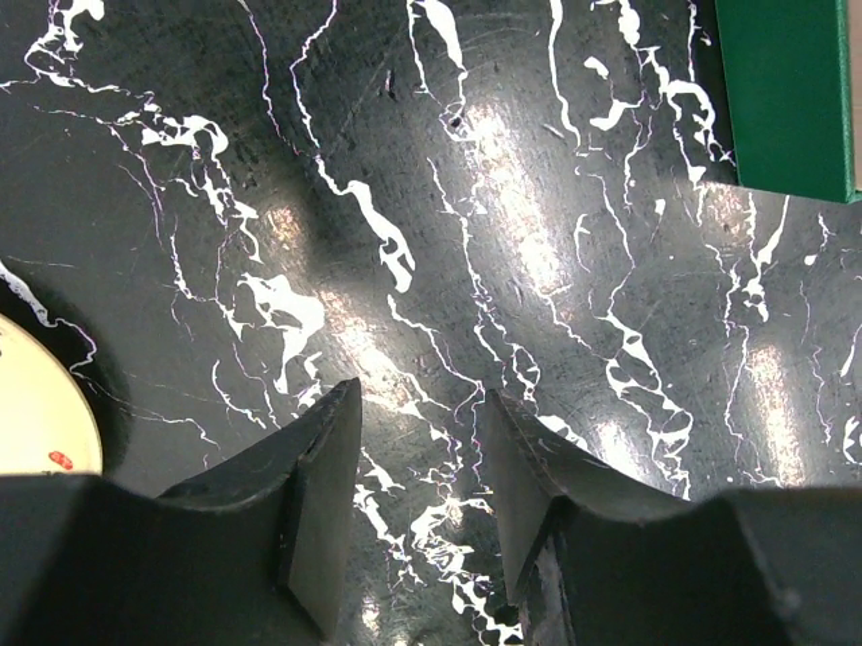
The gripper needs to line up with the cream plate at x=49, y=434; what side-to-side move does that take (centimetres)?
16.8 cm left to line up with the cream plate at x=49, y=434.

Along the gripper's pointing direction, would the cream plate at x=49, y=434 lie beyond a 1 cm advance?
Yes.

